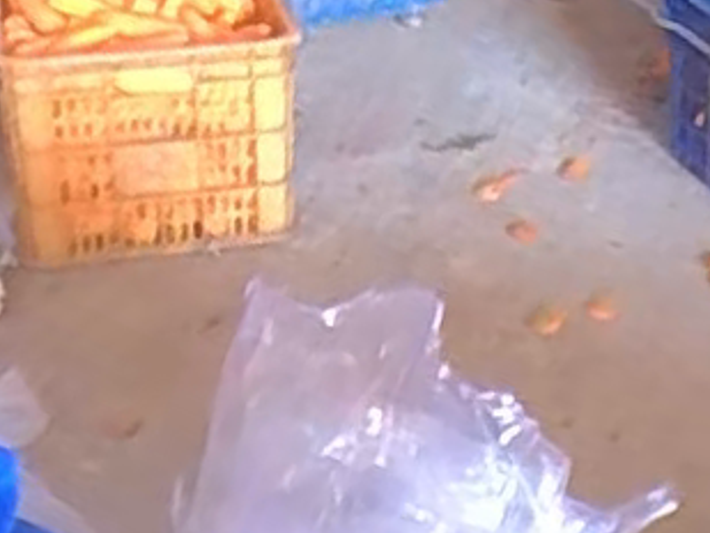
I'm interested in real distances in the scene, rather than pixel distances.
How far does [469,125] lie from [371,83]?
18.8 centimetres

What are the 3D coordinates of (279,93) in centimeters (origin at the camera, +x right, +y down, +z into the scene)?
(-8.9, -20.4, 167.6)

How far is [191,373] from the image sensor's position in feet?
5.406

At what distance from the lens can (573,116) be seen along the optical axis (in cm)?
203.3

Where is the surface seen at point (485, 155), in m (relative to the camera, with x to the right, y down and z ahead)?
(0.183, -0.155, 1.977)

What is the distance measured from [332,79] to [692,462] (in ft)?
3.049

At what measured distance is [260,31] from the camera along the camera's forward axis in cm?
170.5

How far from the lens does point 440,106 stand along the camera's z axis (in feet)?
6.650

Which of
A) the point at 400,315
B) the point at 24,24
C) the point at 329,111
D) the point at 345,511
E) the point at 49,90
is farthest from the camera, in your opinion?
the point at 329,111

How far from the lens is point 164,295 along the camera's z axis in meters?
1.710

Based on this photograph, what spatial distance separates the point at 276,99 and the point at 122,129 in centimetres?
18.1

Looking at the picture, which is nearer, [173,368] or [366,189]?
[173,368]

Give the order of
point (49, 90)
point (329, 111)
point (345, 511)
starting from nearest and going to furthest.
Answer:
1. point (345, 511)
2. point (49, 90)
3. point (329, 111)

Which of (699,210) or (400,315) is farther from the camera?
(699,210)

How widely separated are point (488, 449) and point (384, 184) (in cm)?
101.6

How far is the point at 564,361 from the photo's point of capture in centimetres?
149.9

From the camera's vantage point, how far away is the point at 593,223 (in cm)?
178.8

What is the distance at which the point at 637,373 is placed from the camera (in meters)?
1.478

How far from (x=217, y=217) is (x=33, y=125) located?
9.40 inches

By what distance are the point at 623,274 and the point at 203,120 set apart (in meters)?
0.526

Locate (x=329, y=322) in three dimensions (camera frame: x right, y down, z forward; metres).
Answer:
(-0.015, 0.035, 0.880)

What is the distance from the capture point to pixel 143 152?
1.675 m

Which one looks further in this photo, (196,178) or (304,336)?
(196,178)
